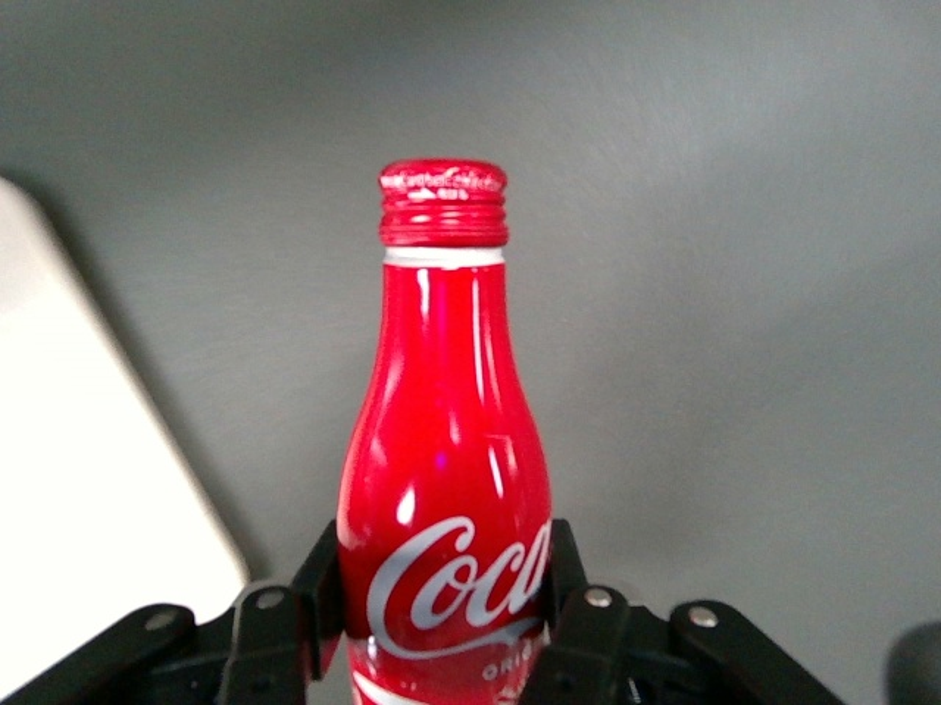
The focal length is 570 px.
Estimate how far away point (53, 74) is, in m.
0.275
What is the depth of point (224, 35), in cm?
27.1
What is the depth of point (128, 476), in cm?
29.5
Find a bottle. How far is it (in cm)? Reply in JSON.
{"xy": [443, 513], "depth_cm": 11.0}
